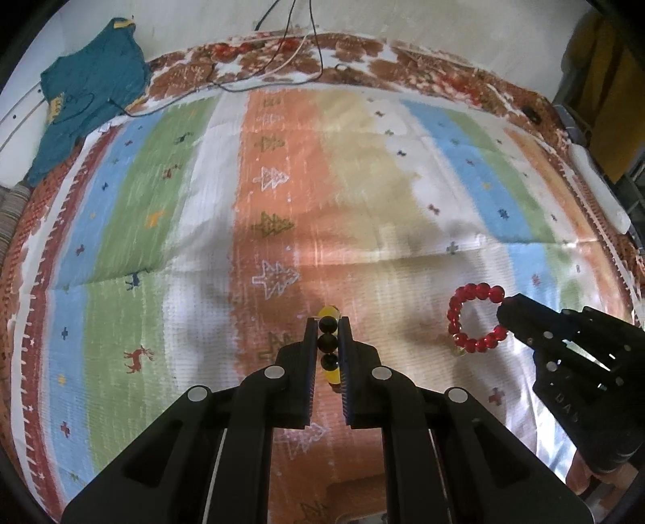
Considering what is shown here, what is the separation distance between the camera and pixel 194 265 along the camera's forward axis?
211mm

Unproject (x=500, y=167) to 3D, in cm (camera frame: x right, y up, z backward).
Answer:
(34.2, 19.3, -37.3)

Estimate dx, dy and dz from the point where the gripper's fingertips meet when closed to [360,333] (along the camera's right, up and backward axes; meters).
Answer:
(0.029, -0.024, -0.076)

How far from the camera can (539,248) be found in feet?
0.924

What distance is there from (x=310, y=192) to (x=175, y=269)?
168 mm

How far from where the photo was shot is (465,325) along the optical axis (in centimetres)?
21.6

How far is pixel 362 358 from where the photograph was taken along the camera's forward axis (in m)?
0.087

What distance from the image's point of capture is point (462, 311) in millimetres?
223

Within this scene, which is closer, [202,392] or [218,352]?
[202,392]

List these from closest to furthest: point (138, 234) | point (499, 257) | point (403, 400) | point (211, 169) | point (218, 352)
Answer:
point (403, 400) → point (218, 352) → point (138, 234) → point (499, 257) → point (211, 169)

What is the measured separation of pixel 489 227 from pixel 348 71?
503mm

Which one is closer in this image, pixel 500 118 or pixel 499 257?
pixel 499 257

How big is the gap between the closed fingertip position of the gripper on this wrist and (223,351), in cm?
10.4

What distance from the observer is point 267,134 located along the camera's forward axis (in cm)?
31.8

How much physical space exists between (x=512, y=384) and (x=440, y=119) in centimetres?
50.5

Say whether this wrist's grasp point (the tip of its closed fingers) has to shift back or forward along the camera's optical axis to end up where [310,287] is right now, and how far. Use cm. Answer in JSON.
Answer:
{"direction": "forward", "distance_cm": 9.0}

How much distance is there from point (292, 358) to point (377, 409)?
0.038 meters

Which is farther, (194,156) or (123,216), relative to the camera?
(194,156)

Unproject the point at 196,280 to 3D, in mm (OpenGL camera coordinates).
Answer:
(-119, -14, -204)

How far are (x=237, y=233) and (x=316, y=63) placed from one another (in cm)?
54.5

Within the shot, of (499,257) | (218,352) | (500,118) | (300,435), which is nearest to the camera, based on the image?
(300,435)

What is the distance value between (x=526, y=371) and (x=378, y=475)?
0.196m

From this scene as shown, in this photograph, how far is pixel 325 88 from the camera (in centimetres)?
41.9

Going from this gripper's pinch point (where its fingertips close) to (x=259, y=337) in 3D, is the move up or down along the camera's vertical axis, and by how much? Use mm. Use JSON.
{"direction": "down", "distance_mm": 24}

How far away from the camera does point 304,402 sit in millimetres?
66

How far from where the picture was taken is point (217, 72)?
16.99 inches

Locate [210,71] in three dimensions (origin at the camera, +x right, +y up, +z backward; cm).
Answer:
(-29.6, 49.4, -43.2)
